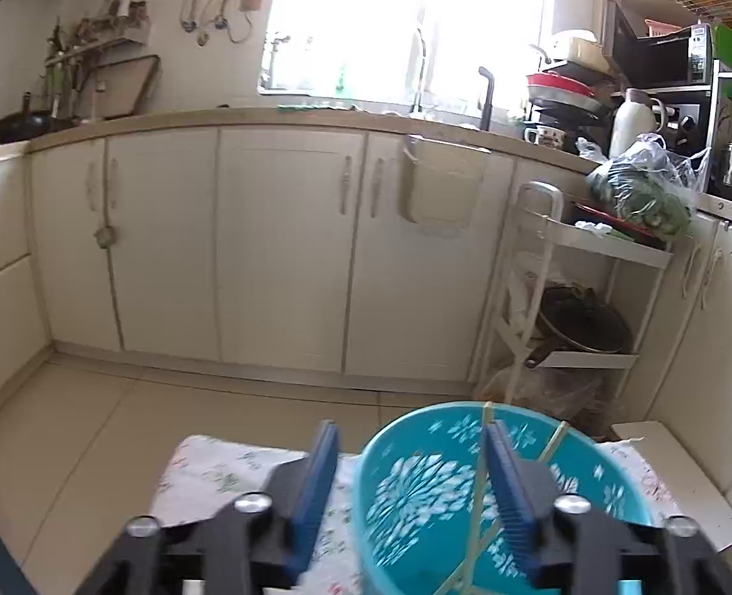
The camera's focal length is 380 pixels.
How far from the camera would you say the basket near (432, 541) is?
It's about 21.0 cm away.
Report the depth value at the point at (256, 331).
Looks like 104.8 cm.
Can you measure the basket near (432, 541) to the point at (256, 331)?
Approximately 91.0 cm.
Determine whether the point at (194, 153) or the point at (590, 541) is closer to the camera.
I'd say the point at (590, 541).
Tell me how far it is between the point at (455, 150) and the point at (430, 471).
Somewhere around 69.7 cm.
Which is the more distant of the point at (430, 471) and the point at (455, 150)?
The farther one is the point at (455, 150).
Is the point at (598, 231) or is the point at (403, 298) the farther one from the camera?
The point at (403, 298).
Not the pixel distance, the real one: how far is the point at (403, 298) from the point at (194, 153)?
Close to 67.2 cm.
